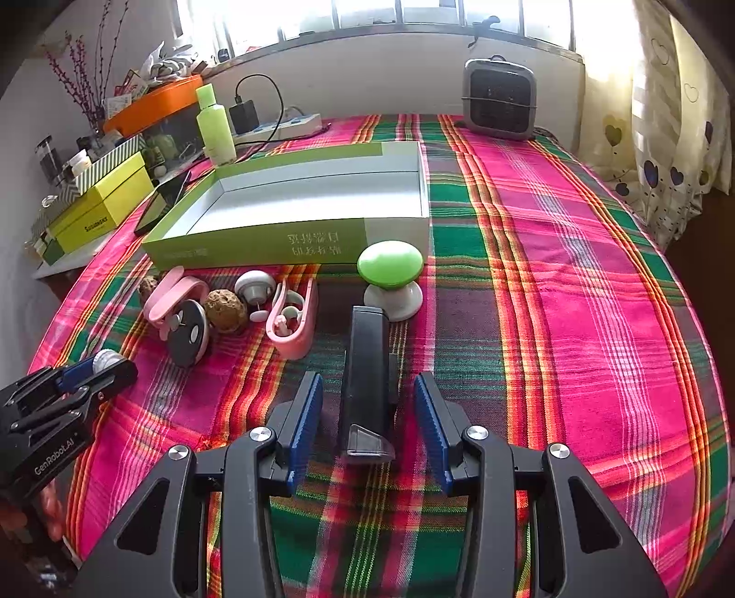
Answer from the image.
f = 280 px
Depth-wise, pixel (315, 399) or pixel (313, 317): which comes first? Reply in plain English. I'd say pixel (315, 399).
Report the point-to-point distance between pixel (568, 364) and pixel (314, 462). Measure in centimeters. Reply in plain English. Somewhere around 13.7 centimetres.
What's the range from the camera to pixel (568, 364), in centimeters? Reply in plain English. About 12.1 centimetres from the camera.
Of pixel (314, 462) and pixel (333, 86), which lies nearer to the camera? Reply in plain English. Pixel (314, 462) sits closer.
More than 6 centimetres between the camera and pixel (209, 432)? yes
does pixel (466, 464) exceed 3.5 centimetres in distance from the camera yes
